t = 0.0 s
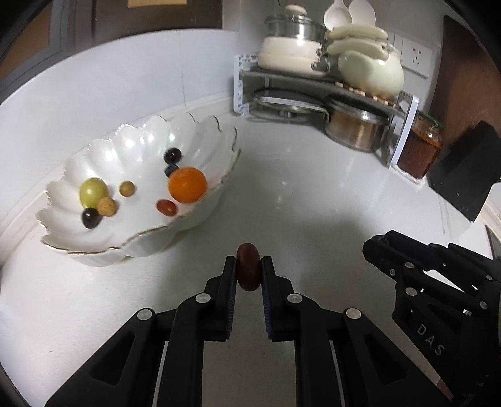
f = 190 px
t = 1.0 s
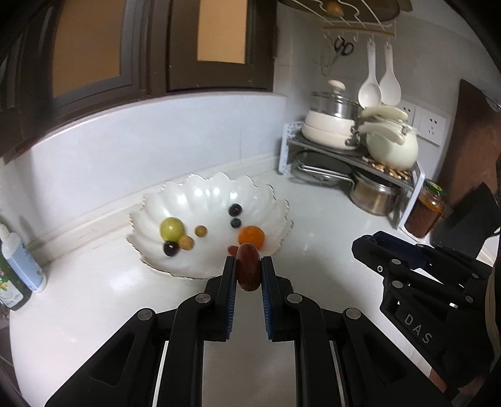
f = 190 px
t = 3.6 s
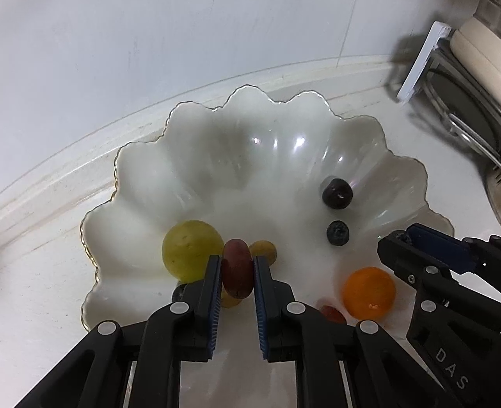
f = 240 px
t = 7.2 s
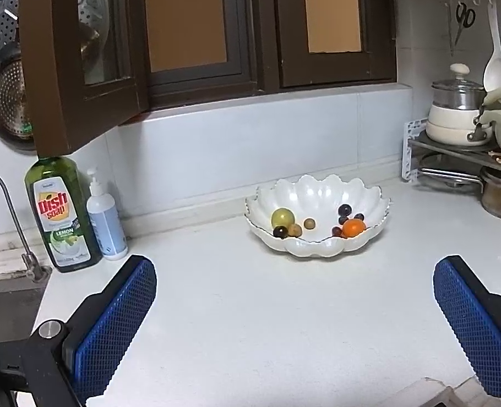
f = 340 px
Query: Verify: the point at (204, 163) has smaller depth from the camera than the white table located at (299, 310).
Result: No.
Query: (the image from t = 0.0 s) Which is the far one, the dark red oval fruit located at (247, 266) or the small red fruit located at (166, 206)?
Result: small red fruit
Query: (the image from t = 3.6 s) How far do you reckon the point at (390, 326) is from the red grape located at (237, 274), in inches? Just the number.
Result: 5.9
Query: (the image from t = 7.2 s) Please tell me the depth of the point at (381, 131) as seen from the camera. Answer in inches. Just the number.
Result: 32.4
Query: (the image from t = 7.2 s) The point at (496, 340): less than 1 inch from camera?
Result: No.
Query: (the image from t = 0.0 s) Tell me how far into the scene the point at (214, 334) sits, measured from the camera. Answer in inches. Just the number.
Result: 2.5
